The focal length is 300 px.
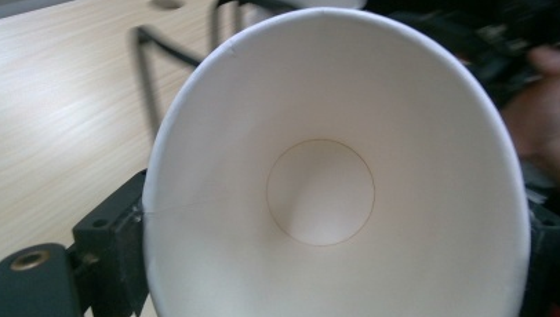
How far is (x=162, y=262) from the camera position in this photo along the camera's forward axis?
0.072m

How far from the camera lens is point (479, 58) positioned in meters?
0.253

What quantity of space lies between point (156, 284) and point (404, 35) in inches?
3.08

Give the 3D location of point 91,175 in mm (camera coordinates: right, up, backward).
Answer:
(-151, -14, -236)

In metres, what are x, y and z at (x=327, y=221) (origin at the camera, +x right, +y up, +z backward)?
(0.018, -0.024, -0.116)

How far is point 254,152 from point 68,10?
0.465 meters

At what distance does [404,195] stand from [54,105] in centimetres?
32.4

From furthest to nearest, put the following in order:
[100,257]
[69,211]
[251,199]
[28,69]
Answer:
1. [28,69]
2. [69,211]
3. [251,199]
4. [100,257]

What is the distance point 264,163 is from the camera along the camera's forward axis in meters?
0.110

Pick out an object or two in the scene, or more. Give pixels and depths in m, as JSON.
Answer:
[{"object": "cup", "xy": [322, 192], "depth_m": 0.117}]

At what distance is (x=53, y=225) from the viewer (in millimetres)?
205

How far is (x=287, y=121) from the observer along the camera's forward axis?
0.098 metres

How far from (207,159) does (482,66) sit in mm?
252

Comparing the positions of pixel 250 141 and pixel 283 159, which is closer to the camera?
pixel 250 141

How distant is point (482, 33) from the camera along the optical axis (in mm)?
268

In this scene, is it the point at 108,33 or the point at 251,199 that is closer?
the point at 251,199

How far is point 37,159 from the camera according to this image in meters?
0.238

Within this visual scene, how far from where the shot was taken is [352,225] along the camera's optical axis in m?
0.114
